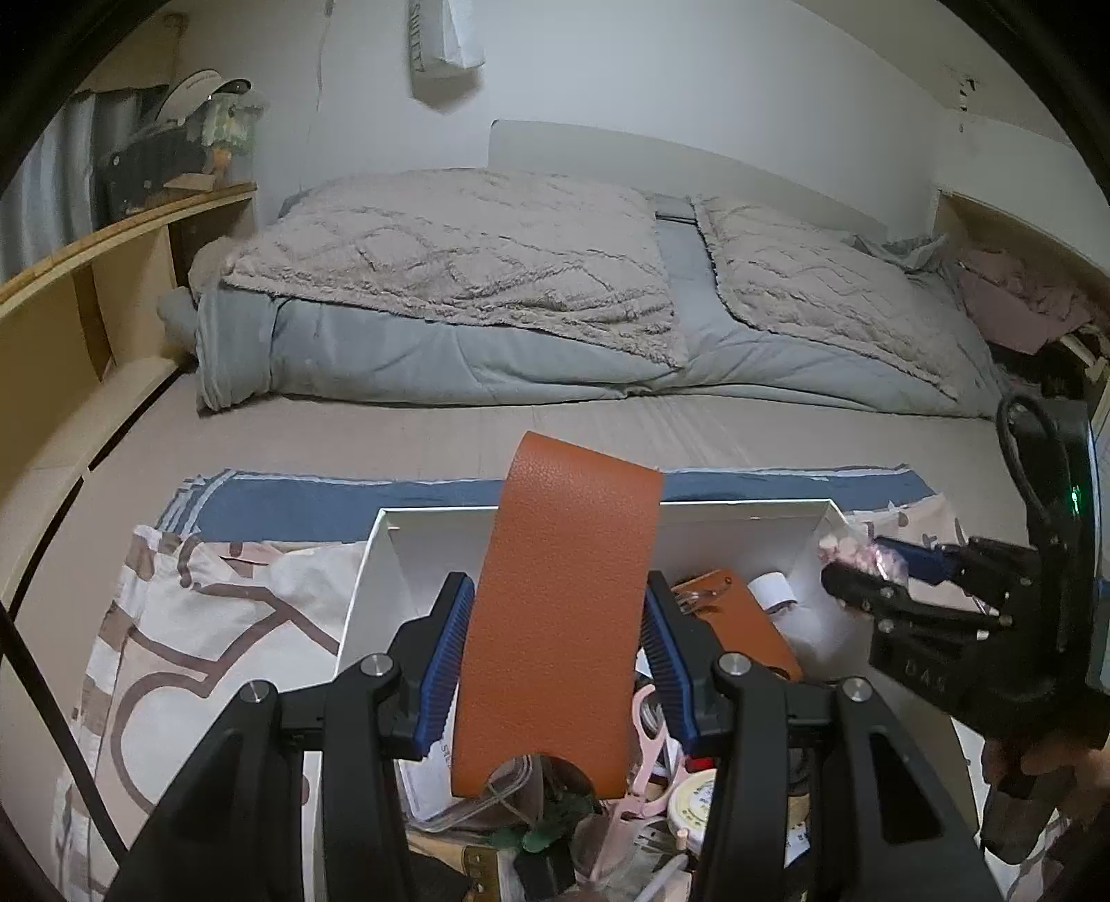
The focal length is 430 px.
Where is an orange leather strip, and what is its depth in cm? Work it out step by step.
Location: (553, 637)
Endpoints: (472, 611), (638, 631)
Apparent span = √((638 − 472)² + (631 − 611)²) = 167 px
Actual span ≈ 4.2 cm
Depth = focal length × actual span ÷ apparent span = 430 × 4.2 ÷ 167 = 10.8 cm
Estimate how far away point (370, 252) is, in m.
0.473
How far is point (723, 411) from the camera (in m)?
0.589
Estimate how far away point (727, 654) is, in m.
0.076
